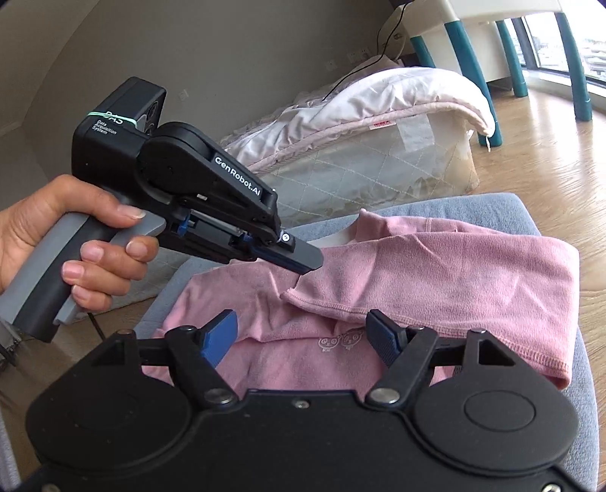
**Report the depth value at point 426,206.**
0.286m, roughly.

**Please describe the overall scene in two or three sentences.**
A pink garment lies partly folded on a blue-grey padded surface in a room with a wooden floor. On the left, a hand holds a black and grey gripper device over the garment, while the black jaws of another gripper appear at the bottom of the view. In the background are a mattress with bedding and a piece of white furniture with teal legs.

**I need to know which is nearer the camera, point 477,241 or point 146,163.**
The closer one is point 146,163.

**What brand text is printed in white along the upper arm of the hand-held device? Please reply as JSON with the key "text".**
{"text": "GenRobot.AI"}

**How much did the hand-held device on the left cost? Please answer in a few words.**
The photo cannot show its price.

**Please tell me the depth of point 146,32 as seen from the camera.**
It's roughly 1.571m from the lens.

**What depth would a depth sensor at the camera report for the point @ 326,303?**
The camera is 0.219m from the point @ 326,303.

